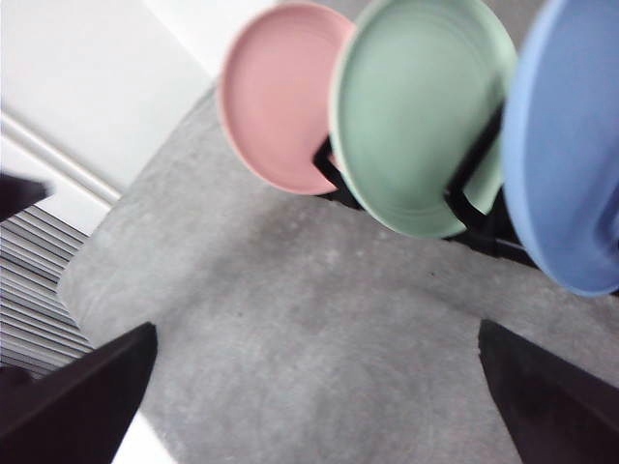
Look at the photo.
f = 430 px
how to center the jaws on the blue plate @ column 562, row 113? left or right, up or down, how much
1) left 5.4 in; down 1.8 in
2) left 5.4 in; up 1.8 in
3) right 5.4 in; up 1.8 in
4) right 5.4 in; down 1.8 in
3

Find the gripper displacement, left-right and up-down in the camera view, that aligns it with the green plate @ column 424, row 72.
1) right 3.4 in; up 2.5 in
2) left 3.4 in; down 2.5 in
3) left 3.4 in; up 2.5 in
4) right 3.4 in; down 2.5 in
1

